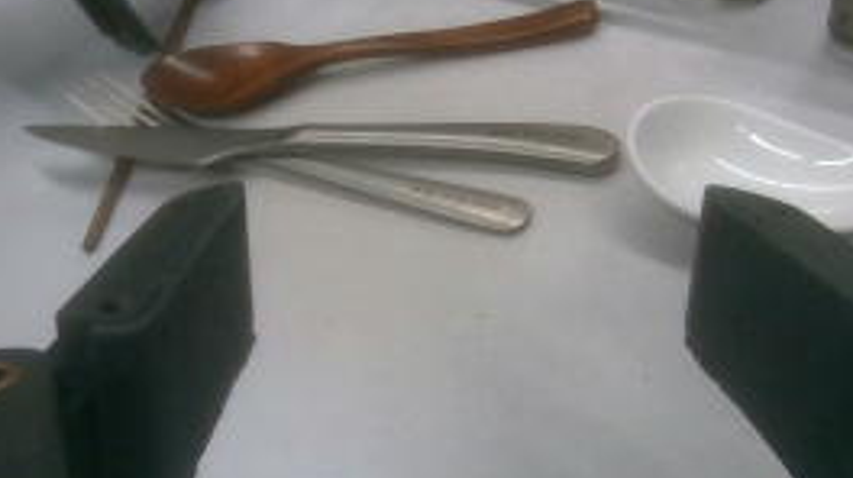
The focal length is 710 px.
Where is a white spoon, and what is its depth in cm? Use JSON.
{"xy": [705, 140], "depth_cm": 18.9}
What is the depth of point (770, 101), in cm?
21.0
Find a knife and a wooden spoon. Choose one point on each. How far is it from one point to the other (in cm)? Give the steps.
Knife: at (541, 143), depth ≈ 21.9 cm
Wooden spoon: at (208, 79), depth ≈ 27.5 cm
Offset across the image ≈ 12.3 cm
Depth offset = 27.5 − 21.9 = 5.6 cm
Distance = √(offset across the image² + depth offset²) = √(12.3² + 5.6²) = 13.5 cm
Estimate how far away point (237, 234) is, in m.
0.092
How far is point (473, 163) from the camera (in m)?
0.226
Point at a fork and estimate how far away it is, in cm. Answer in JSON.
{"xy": [105, 98], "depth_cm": 32.1}
